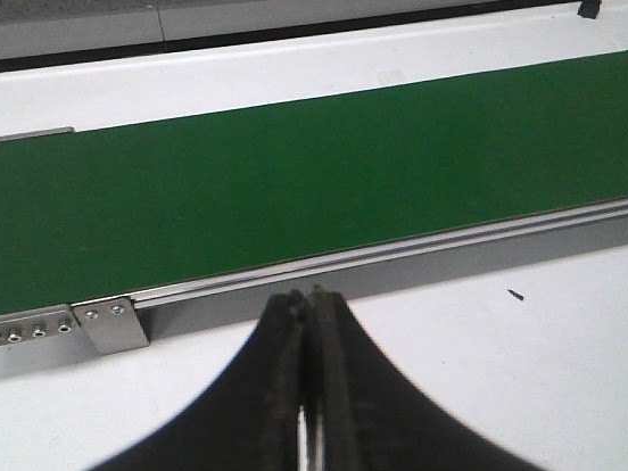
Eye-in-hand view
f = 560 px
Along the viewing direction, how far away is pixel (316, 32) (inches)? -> approximately 24.1 inches
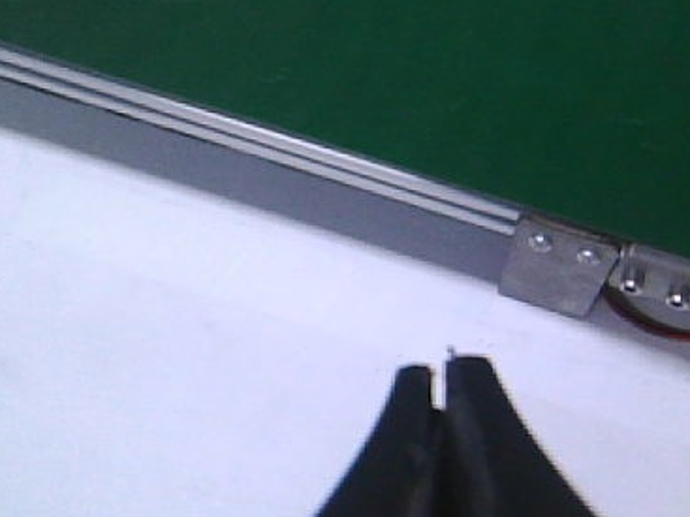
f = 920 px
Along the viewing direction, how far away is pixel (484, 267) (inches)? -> approximately 13.8 inches
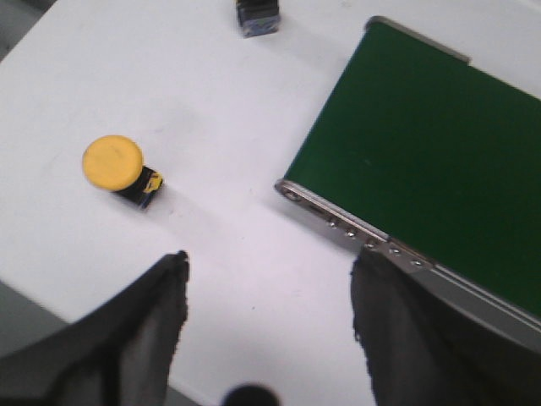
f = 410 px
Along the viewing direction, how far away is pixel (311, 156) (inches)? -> approximately 11.1 inches
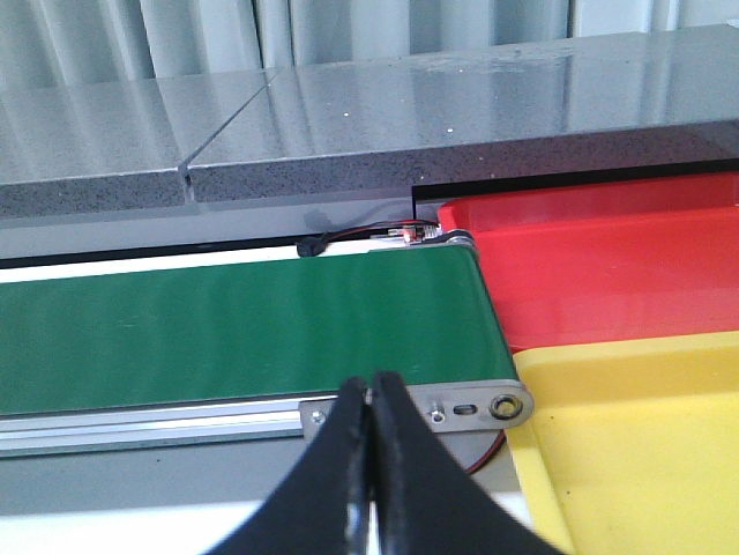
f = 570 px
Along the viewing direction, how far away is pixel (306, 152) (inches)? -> approximately 22.3 inches
